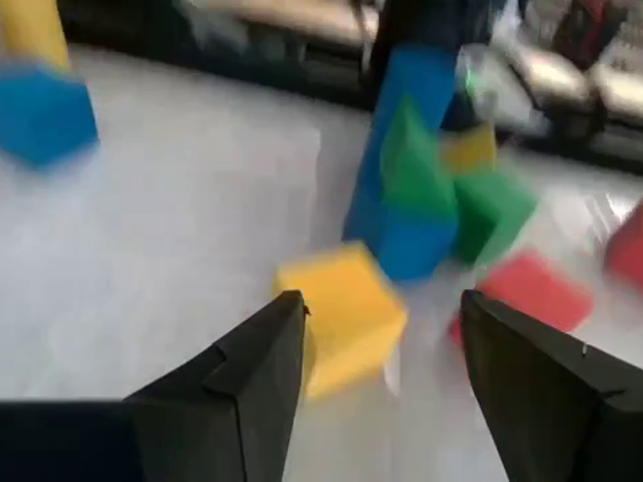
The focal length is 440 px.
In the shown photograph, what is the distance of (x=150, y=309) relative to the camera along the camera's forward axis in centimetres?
14.4

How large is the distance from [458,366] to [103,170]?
0.16 metres

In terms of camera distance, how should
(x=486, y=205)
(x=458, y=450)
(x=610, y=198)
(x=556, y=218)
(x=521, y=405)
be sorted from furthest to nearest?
1. (x=610, y=198)
2. (x=556, y=218)
3. (x=486, y=205)
4. (x=458, y=450)
5. (x=521, y=405)

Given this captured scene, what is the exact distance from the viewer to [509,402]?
0.263ft

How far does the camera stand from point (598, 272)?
7.76 inches

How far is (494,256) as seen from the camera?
0.19m

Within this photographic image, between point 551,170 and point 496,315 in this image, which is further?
point 551,170

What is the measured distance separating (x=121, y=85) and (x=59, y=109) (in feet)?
0.21

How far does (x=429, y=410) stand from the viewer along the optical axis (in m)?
0.14

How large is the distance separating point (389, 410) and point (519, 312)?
62mm

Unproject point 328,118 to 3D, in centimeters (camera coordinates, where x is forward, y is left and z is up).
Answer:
(24.6, -0.4, 6.9)

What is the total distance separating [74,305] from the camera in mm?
140

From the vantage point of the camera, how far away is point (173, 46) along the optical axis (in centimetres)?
24.7

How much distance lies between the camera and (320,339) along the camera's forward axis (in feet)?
0.38

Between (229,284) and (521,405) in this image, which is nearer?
(521,405)

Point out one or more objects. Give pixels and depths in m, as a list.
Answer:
- yellow block [343,315]: 0.124 m

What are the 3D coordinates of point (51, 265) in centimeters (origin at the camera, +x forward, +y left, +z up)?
(14.9, 9.1, -0.8)

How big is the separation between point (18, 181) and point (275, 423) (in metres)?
0.15
